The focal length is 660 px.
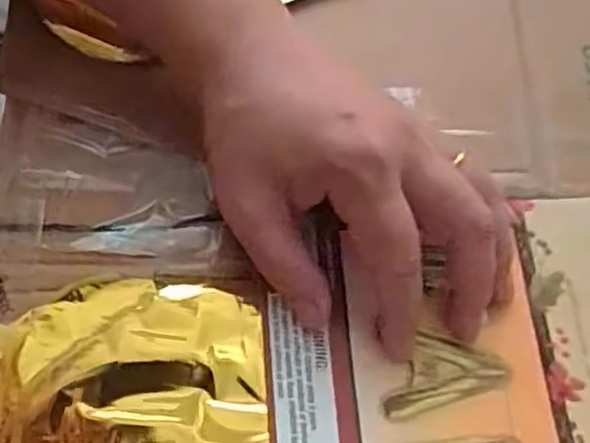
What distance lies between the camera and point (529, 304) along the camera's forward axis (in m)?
0.294

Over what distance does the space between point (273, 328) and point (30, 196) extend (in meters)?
0.124

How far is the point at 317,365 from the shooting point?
0.883ft

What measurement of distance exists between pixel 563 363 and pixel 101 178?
21.0 centimetres

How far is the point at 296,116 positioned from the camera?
253 mm

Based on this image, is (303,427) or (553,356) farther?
(553,356)

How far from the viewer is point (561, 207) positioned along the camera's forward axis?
0.320 metres

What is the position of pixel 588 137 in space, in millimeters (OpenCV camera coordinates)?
(132, -37, 344)

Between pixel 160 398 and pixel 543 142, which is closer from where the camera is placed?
pixel 160 398

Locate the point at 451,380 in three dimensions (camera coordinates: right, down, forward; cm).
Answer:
(6.0, 6.4, 27.5)

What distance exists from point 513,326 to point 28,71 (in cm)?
24.5

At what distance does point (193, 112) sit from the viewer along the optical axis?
31.3 cm

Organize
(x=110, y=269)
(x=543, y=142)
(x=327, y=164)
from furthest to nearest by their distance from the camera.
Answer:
1. (x=543, y=142)
2. (x=110, y=269)
3. (x=327, y=164)

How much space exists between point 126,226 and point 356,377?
4.60 inches

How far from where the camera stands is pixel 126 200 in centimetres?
29.4

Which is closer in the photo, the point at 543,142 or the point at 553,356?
the point at 553,356

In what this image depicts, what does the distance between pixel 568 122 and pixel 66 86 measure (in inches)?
9.40

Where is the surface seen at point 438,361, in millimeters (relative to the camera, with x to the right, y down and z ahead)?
(55, 57, 277)

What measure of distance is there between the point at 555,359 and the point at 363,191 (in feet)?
0.362

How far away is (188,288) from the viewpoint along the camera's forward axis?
10.91 inches

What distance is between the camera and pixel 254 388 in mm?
261

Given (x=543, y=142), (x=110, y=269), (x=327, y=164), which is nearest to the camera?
(x=327, y=164)

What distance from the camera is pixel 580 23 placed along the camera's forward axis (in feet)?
1.239
